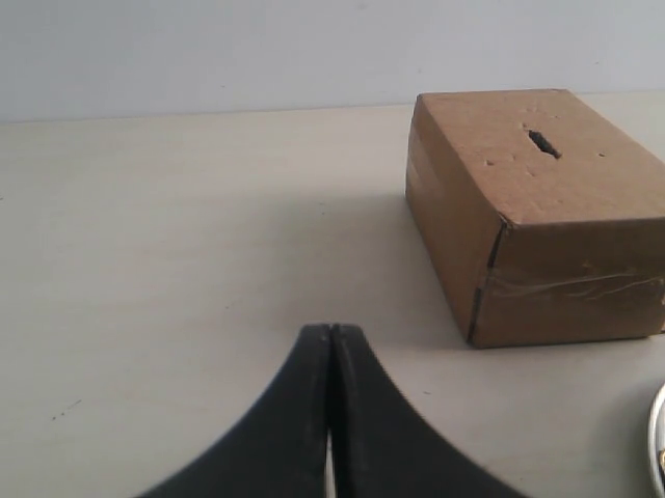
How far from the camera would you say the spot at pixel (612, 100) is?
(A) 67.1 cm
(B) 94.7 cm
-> A
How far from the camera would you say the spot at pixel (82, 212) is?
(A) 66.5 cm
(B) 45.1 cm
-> B
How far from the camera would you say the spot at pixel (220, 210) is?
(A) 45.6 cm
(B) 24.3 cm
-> A
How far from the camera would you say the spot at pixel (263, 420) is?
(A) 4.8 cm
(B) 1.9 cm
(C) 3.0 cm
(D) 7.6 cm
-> D
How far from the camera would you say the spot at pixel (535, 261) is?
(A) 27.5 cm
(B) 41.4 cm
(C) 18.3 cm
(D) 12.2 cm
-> A
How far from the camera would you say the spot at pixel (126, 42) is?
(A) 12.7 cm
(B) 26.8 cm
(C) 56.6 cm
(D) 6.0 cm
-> C
